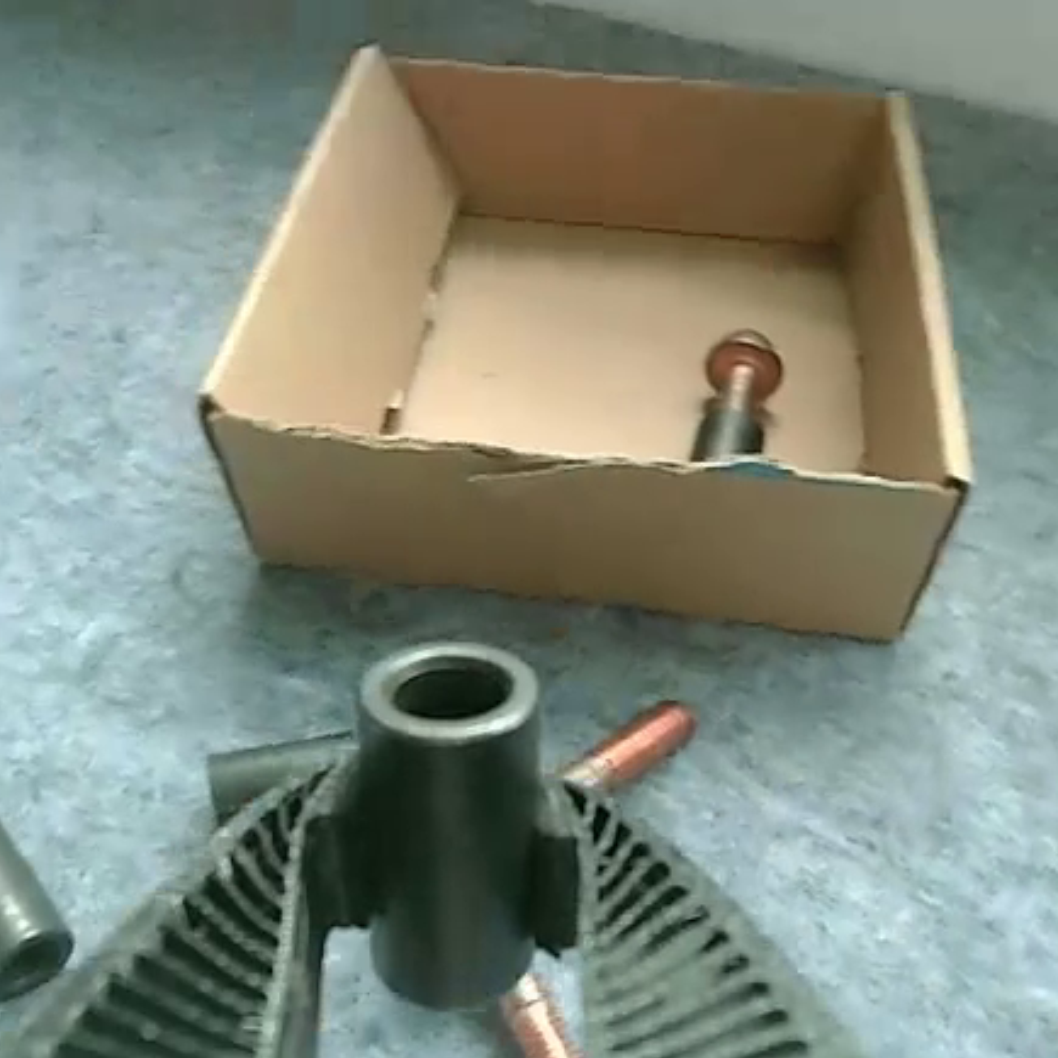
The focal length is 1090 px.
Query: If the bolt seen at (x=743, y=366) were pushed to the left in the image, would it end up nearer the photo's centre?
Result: Yes.
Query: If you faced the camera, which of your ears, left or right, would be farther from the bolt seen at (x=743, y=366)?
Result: Right.
